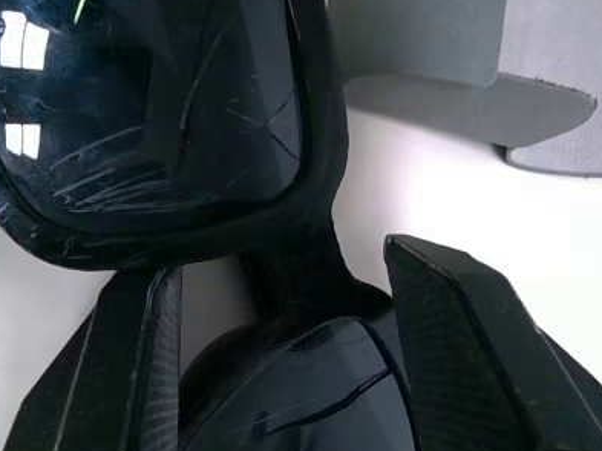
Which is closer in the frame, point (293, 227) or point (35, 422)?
point (35, 422)

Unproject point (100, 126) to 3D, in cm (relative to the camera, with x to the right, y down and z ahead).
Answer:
(-2.7, -1.4, 8.0)

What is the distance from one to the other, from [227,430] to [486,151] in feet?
0.300

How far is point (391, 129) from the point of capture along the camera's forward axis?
0.131 meters

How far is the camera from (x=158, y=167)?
8.4 centimetres

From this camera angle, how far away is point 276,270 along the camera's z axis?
0.324ft

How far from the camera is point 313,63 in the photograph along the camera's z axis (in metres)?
0.096

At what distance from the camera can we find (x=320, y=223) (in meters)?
0.100

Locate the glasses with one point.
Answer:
[126,72]

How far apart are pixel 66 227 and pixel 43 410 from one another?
1.11 inches

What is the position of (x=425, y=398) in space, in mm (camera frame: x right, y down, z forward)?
(18, 25, 90)

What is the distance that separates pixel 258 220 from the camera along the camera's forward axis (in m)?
0.092

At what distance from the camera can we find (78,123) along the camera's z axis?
0.079m

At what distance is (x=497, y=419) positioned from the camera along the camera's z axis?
0.221 feet
